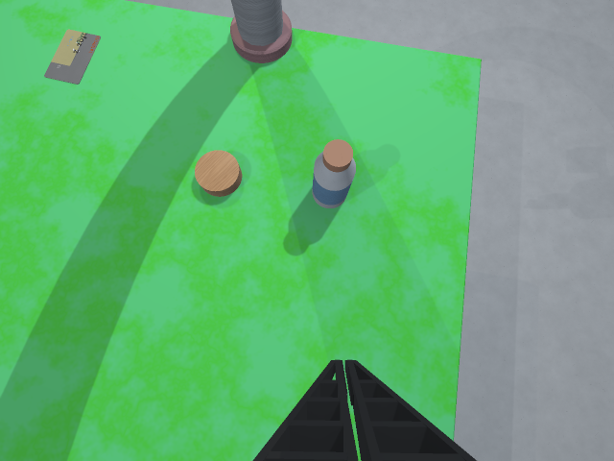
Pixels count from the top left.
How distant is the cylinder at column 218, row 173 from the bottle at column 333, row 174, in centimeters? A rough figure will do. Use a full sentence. The bottle at column 333, row 174 and the cylinder at column 218, row 173 are 16 cm apart.
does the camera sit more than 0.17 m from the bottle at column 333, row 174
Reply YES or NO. YES
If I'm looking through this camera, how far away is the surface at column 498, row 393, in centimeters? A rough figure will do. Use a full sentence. Looking through the camera, the surface at column 498, row 393 is about 108 cm away.
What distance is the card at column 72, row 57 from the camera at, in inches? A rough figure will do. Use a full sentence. Along the camera's viewing axis, the card at column 72, row 57 is 19 in out.
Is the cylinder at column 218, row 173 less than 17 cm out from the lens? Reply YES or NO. NO
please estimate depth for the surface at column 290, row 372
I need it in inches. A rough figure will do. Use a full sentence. Measured from the camera, the surface at column 290, row 372 is 15 in away.
